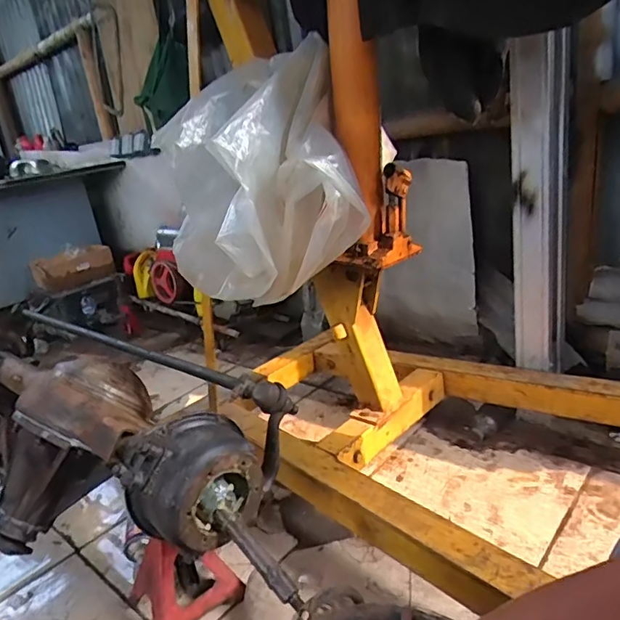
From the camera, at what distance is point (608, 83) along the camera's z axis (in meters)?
1.076

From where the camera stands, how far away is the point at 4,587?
3.533 feet

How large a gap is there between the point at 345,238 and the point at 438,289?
3.091 ft

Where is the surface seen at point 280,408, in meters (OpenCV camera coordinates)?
(-0.046, 0.154, 0.810)

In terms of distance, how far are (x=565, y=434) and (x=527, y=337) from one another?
25.2 centimetres

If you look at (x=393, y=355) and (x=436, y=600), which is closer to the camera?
(x=436, y=600)

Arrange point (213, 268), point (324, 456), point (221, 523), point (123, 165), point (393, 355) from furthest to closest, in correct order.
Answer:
point (123, 165)
point (393, 355)
point (324, 456)
point (213, 268)
point (221, 523)

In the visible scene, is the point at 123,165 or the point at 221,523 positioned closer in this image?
the point at 221,523

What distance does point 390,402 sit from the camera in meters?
1.155

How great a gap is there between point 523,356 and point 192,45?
101.1cm

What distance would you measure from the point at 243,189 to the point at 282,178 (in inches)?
2.57

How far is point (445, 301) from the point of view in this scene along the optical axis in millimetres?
1700

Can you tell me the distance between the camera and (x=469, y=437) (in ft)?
4.262

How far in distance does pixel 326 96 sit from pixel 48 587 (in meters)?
1.093

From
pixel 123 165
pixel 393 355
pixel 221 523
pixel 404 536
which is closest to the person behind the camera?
pixel 221 523

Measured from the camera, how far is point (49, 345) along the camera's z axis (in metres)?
2.360

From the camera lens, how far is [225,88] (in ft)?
2.810

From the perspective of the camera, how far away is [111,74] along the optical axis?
231.4 centimetres

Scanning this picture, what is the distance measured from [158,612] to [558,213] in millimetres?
1125

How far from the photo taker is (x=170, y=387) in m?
1.893

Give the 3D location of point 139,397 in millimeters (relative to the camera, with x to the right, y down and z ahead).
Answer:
(-341, 175, 1039)

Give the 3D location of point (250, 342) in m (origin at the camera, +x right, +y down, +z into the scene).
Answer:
(-0.242, 0.132, 2.121)

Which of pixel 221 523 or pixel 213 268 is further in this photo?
pixel 213 268
